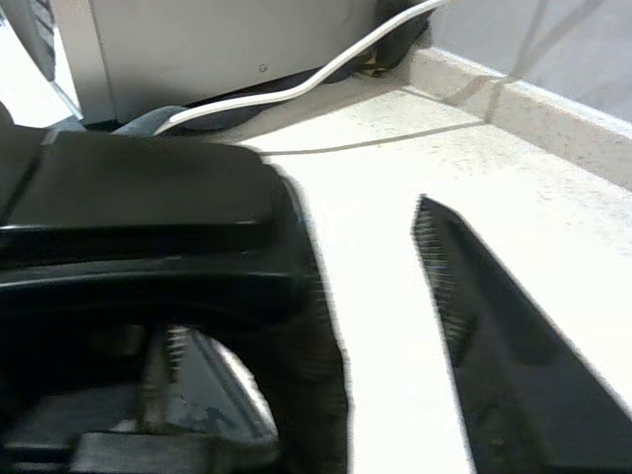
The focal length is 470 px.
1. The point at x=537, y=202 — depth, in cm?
38.0 centimeters
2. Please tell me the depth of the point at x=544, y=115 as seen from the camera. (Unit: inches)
17.1 inches
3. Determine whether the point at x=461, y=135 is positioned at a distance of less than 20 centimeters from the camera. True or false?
false
